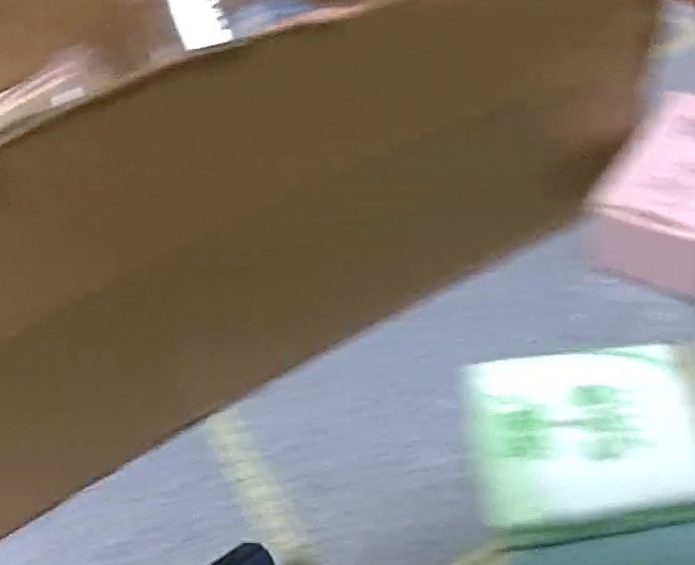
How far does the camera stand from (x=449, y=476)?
18.1cm

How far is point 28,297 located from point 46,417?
0.039m

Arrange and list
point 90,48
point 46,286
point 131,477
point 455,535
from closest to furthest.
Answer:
point 46,286 → point 455,535 → point 131,477 → point 90,48

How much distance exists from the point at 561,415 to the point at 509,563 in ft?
0.128

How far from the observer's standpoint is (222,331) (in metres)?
0.186

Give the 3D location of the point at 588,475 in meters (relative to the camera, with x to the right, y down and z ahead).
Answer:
(0.055, 0.044, 0.151)

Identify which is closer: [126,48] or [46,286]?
[46,286]

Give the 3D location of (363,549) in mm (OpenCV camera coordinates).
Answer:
(3, 67, 170)

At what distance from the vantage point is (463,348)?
0.210m

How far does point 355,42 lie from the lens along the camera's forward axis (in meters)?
0.151

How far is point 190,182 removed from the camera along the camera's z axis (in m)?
0.152

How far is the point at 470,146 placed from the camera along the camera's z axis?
18.9 cm

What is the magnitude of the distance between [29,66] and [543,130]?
0.254 m

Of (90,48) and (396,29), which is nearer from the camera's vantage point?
(396,29)

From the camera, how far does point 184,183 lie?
5.95 inches

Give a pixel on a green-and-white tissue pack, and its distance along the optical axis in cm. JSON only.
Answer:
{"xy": [598, 435], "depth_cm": 15.7}

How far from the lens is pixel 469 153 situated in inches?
7.53
